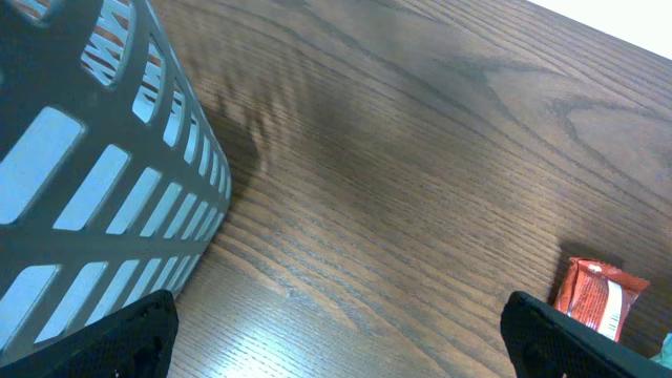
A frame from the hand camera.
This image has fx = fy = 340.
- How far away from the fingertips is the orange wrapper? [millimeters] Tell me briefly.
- Approximately 245 mm.
